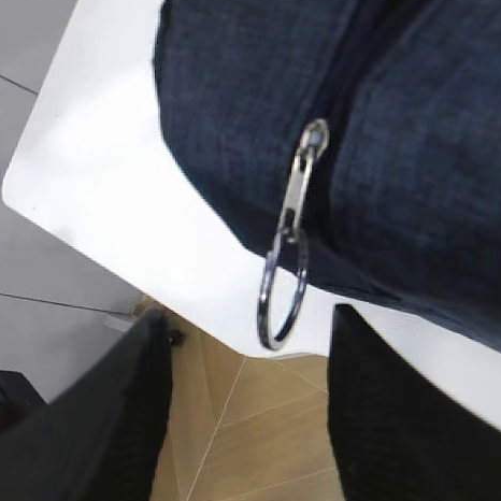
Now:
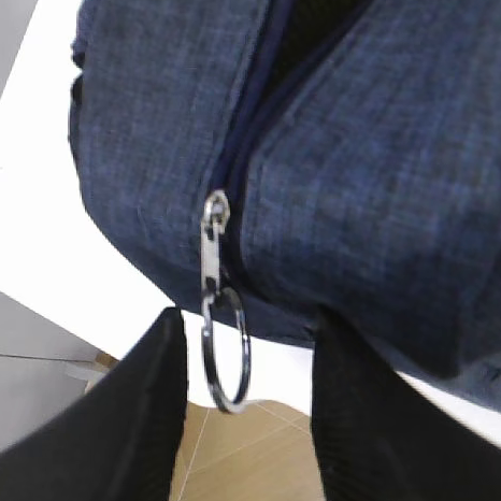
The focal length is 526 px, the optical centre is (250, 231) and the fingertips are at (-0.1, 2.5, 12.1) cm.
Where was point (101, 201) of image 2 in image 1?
[182, 129]
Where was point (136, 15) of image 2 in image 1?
out of view
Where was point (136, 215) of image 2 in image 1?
[218, 145]
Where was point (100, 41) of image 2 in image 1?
out of view
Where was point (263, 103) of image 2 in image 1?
[375, 31]
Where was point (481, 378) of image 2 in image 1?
out of view
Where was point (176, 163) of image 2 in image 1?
[270, 92]
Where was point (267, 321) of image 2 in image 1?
[330, 270]
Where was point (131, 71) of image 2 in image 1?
out of view
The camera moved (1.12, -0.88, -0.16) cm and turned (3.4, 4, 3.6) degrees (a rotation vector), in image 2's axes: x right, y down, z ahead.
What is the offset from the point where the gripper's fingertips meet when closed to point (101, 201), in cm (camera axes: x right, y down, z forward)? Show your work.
Match in image 1: (182, 129)
Lens distortion: small
With the camera's turn undone = (182, 129) rotated by (-3.4, -4, -3.6) degrees = (140, 166)
Shift in x = 140 - 101 = 39 px
Pixels from centre = 140 - 250 = -110 px
Depth = (focal length × move right - pixels from centre × move ahead) / shift = (526 × 1.12 - (-110) × (-0.16)) / 39 = (589.12 - 17.6) / 39 = 571.52 / 39 = 14.7 cm
Right of the camera = (x - centre x) × depth / focal length = (101 - 250) × 14.7 / 526 = -4.2 cm
Down from the camera = (y - centre y) × depth / focal length = (201 - 231) × 14.7 / 526 = -0.8 cm
From the fingertips = (right, down, depth) - fingertips = (-4.2, -0.8, 14.7) - (-0.1, 2.5, 12.1) = (-4.1, -3.3, 2.6) cm
If I closed now, would that point be between the fingertips? no
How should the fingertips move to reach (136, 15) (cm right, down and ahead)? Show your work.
Match in image 1: out of view, so can't triangulate
Estimated depth ≈ 13.3 cm
Right of the camera = (x - centre x) × depth / focal length = (136 - 250) × 13.3 / 526 = -2.9 cm
Down from the camera = (y - centre y) × depth / focal length = (15 - 231) × 13.3 / 526 = -5.5 cm
From the fingertips = (right, down, depth) - fingertips = (-2.9, -5.5, 13.3) - (-0.1, 2.5, 12.1) = (-2.8, -8.0, 1.2) cm
If I closed now, would that point be between the fingertips? no
